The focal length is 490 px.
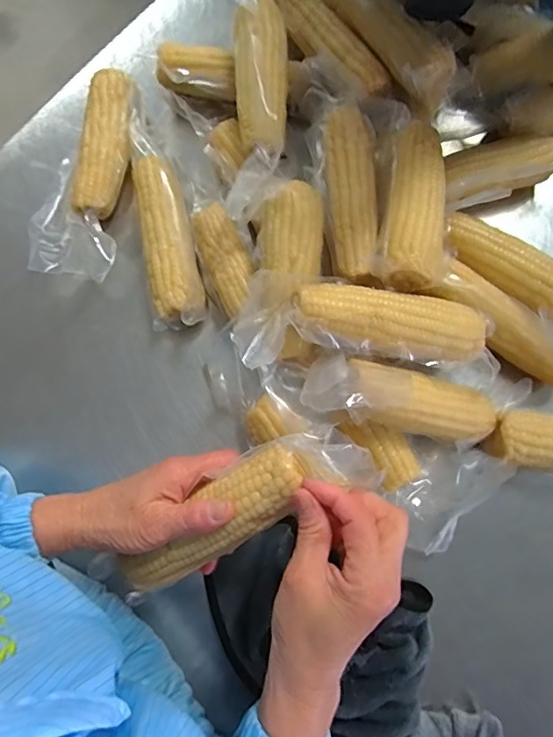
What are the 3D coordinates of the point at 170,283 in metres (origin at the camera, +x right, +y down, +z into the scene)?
(-0.098, -0.078, 0.451)

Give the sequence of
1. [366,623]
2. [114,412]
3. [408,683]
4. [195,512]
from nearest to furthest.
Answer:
[366,623]
[195,512]
[408,683]
[114,412]

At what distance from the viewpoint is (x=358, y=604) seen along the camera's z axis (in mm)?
275

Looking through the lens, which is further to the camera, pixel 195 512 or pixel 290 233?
pixel 290 233

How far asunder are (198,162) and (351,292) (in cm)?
24.9

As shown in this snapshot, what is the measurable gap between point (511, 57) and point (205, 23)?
13.56 inches

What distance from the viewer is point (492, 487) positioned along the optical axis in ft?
1.284

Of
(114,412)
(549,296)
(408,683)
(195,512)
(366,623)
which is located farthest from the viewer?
(114,412)

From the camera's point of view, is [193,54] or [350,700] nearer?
[350,700]

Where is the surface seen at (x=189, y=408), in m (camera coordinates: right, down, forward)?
(-0.086, 0.039, 0.480)

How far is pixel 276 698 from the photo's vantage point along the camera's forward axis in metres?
0.289

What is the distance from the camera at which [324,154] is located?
438 millimetres

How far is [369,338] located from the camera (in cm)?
39.0

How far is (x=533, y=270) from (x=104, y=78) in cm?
46.0

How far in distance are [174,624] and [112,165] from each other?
44.6cm

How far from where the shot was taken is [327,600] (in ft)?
0.921

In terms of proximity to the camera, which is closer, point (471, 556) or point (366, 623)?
point (366, 623)

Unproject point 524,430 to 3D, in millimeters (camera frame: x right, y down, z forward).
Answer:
(213, 53, 419)

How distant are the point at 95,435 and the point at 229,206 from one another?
263 millimetres

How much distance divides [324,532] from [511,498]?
9.31 inches

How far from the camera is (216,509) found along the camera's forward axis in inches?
12.51

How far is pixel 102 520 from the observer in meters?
0.336

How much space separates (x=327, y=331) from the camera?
38.1 cm
